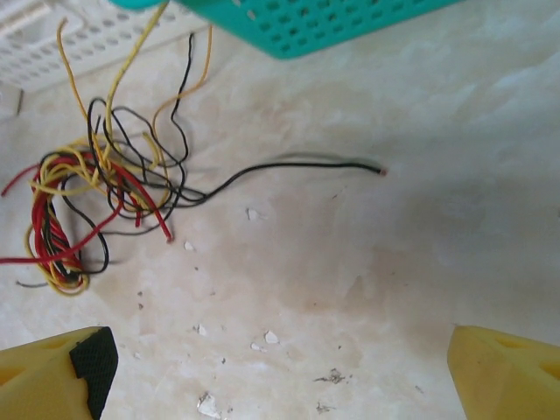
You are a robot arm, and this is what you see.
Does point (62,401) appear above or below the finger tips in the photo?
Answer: Point (62,401) appears below the finger tips in the photo.
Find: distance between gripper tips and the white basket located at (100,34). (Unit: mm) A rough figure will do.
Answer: 279 mm from the fingertips.
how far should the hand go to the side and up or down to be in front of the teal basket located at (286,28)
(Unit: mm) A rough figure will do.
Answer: Move the gripper 3 mm right and 82 mm up.
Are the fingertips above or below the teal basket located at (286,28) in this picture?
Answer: The fingertips appear below the teal basket located at (286,28) in the picture.
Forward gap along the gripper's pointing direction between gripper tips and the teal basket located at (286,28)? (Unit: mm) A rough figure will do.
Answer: Around 137 mm forward.
